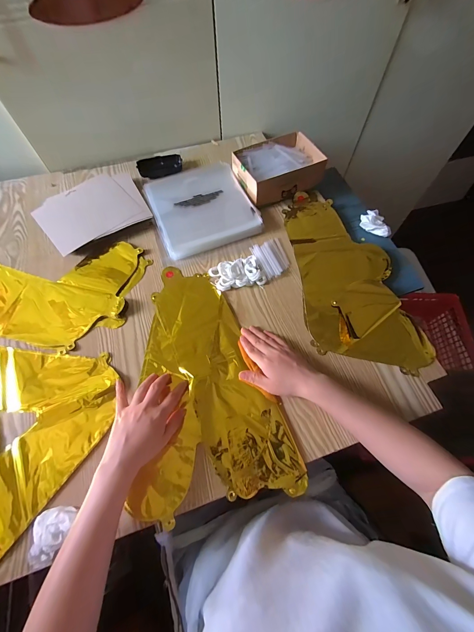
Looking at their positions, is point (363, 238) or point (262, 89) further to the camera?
point (262, 89)

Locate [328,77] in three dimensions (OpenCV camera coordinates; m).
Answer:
(0.254, -0.666, 0.745)

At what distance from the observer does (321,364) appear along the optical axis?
18.50 inches

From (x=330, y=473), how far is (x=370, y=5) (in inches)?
41.93

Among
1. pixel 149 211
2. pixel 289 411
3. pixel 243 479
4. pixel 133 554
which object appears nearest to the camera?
pixel 243 479

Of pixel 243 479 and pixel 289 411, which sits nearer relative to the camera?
pixel 243 479

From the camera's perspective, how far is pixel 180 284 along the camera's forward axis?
21.38 inches

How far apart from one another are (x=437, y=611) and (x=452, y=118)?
1721 millimetres

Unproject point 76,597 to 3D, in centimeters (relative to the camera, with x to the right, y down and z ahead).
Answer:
(-16.7, 29.3, 27.8)

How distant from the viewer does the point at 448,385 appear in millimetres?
713

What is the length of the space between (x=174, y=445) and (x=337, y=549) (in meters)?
0.26

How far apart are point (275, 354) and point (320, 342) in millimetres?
104

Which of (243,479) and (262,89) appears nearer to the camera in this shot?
(243,479)

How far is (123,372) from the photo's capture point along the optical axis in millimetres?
463

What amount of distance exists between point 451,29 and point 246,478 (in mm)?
2011

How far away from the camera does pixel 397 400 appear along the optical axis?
44.4 cm

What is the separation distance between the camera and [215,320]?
503 mm

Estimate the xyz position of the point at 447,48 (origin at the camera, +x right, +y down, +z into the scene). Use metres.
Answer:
(1.032, -1.309, 1.307)

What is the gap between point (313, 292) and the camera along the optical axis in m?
0.53

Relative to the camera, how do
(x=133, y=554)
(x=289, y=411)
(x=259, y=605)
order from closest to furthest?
(x=259, y=605) → (x=289, y=411) → (x=133, y=554)

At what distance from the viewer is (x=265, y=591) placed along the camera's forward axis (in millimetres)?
234

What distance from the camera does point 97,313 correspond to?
513 mm

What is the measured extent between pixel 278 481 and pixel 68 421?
13.25 inches
